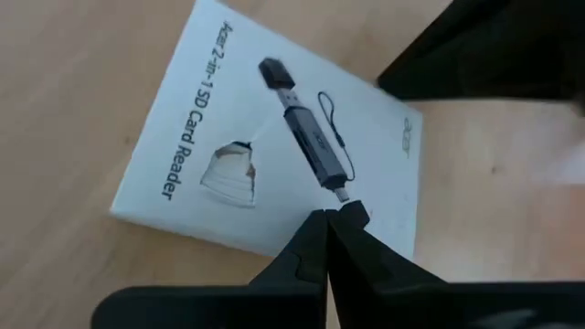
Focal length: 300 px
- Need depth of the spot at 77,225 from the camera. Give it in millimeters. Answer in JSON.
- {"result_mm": 87}
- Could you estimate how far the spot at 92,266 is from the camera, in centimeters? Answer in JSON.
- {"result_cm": 8.7}
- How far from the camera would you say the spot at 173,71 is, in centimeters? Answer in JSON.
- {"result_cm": 9.3}
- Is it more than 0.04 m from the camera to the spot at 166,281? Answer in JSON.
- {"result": true}
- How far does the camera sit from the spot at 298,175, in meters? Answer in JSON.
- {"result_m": 0.105}
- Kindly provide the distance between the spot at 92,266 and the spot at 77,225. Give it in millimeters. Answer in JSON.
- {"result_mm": 13}
